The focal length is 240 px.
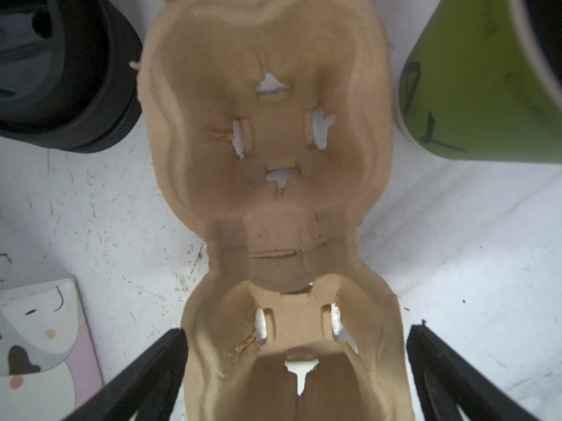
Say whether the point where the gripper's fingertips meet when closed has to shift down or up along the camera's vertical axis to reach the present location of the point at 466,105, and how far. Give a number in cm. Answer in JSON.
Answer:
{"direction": "up", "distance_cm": 7.8}

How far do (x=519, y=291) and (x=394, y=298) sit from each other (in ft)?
0.37

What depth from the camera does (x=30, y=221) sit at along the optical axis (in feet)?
0.56

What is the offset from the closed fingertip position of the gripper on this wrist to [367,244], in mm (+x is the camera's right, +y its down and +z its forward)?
(47, -30, 47)

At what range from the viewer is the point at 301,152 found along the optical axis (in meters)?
0.13

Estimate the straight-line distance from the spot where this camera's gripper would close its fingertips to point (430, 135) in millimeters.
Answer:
100

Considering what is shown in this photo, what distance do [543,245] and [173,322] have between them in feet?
0.77

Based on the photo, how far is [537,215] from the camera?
0.13m

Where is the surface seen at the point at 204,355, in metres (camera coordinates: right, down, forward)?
(-0.029, 0.052, 0.095)

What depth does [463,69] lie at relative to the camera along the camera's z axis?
61 mm

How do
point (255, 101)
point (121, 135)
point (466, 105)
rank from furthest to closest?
point (121, 135) → point (255, 101) → point (466, 105)

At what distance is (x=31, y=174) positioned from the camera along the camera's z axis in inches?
6.60

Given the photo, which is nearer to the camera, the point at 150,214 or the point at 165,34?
the point at 165,34

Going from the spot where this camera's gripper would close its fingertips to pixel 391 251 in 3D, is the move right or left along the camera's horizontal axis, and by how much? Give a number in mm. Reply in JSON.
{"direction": "right", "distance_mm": 62}

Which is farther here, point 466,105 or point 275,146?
point 275,146

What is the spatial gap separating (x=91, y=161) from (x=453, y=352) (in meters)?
0.21

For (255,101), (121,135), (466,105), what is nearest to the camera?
(466,105)

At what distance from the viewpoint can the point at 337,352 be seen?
137mm

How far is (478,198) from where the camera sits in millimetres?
132

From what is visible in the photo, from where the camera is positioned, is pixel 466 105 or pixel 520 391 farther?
pixel 520 391

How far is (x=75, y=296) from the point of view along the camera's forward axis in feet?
0.55

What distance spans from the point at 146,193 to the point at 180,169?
0.258 feet

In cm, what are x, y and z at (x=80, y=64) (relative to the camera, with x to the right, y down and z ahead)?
(-9.5, -6.5, 11.6)

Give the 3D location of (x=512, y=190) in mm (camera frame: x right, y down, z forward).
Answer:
(135, -11, 129)

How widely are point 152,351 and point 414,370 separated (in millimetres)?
96

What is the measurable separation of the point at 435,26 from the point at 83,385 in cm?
25.9

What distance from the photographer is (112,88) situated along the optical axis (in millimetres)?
128
